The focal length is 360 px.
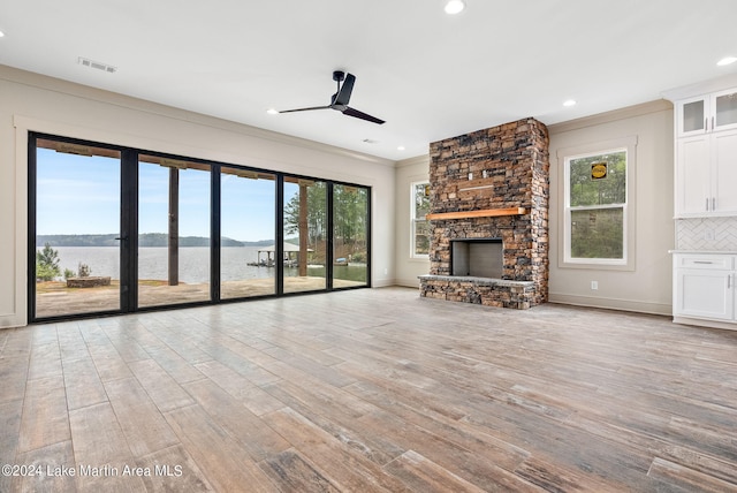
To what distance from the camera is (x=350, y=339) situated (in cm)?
354

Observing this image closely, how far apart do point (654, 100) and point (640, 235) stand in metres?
1.79

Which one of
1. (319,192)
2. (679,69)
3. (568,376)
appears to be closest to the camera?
(568,376)

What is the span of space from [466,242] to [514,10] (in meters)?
4.13

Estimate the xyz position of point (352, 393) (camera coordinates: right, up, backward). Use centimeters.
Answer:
(-10, -92, -225)

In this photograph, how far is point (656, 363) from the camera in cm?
283

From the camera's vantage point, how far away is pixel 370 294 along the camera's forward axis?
6859mm

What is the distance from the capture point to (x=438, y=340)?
3516 mm

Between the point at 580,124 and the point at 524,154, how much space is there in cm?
100

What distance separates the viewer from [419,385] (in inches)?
93.6

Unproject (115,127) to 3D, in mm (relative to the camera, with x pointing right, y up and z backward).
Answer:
(-3268, 1541, -4652)

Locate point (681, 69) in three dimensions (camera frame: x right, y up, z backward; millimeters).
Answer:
(3378, 1910, -3889)

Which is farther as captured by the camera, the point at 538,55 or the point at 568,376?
the point at 538,55

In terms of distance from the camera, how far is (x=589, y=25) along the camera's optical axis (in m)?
3.12

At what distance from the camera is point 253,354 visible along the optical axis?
3.04 metres

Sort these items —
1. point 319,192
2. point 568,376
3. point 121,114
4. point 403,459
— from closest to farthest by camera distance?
point 403,459, point 568,376, point 121,114, point 319,192

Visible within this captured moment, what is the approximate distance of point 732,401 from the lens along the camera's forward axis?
84.7 inches

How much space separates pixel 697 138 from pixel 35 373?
6.86m

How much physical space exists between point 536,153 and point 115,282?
6236 millimetres

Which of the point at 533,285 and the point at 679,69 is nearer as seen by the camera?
the point at 679,69

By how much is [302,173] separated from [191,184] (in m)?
1.93

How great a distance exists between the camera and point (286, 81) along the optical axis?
4215 mm
